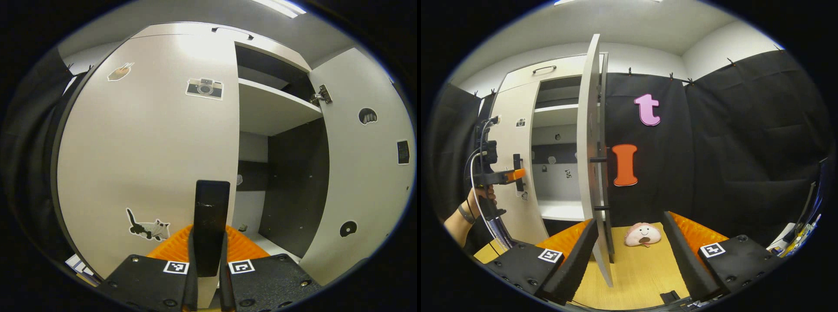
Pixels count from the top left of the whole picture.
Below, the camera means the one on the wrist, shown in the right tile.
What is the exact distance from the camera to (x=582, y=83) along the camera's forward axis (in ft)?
0.328

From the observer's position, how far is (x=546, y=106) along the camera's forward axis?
344 mm

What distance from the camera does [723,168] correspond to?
15.43 inches

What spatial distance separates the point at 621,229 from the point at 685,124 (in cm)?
51.5

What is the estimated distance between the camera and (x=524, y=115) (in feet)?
0.664

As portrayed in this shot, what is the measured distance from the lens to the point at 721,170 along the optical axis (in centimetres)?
39.9

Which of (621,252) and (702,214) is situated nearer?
(621,252)

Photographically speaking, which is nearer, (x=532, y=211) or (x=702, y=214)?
(x=532, y=211)

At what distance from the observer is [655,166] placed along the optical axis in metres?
0.499

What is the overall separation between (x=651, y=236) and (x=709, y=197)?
27.0 centimetres

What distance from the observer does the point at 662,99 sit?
511 millimetres

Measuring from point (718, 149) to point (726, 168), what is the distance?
0.079 m

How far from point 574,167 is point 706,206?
19.21 inches

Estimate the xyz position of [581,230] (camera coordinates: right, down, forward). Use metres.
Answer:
(-0.039, 0.069, 0.093)

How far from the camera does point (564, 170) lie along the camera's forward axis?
353 millimetres

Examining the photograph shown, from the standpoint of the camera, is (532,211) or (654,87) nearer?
(532,211)

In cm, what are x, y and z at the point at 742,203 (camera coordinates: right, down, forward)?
(35.2, 16.4, 30.3)
